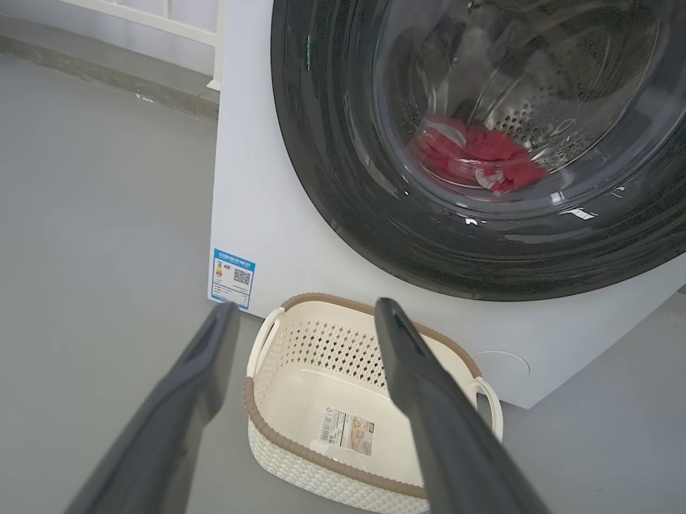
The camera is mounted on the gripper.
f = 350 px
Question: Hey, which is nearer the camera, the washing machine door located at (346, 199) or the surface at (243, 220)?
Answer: The washing machine door located at (346, 199)

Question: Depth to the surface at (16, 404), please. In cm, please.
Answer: ~37.1 centimetres

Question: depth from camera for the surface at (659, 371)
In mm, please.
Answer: ~813 millimetres

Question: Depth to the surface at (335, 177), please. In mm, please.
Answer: ~368 millimetres

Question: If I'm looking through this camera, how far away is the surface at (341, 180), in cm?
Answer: ~37.0 centimetres

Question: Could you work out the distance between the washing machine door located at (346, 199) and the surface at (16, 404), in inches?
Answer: ~18.0 inches

